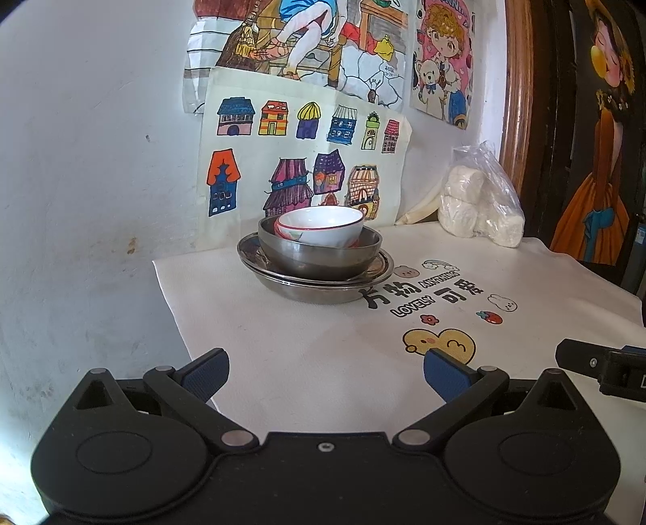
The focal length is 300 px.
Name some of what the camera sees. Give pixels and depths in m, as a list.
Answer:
- steel bowl [319,257]: 0.265 m
- wall [80,162]: 0.221 m

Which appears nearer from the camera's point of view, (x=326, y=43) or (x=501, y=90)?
(x=326, y=43)

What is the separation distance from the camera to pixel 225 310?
0.859ft

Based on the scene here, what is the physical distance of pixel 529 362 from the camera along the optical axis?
0.746ft

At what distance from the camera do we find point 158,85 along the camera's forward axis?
24.0 cm

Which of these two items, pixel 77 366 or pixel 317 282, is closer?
pixel 317 282

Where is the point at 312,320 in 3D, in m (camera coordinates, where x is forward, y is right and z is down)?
(0.264, -0.012, 0.037)

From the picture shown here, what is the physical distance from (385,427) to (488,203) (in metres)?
0.536

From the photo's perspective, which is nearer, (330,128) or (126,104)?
(126,104)

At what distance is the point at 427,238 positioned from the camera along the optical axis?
0.531m

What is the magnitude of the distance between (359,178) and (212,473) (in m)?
0.485

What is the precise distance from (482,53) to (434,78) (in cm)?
28.6

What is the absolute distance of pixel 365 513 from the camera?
3.9 centimetres

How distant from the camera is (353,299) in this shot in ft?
0.990

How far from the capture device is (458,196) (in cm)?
54.6

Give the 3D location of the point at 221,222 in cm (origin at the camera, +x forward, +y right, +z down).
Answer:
(36.1, -13.2, -7.1)

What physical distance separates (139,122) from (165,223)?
0.125 metres

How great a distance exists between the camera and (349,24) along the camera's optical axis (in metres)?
0.337
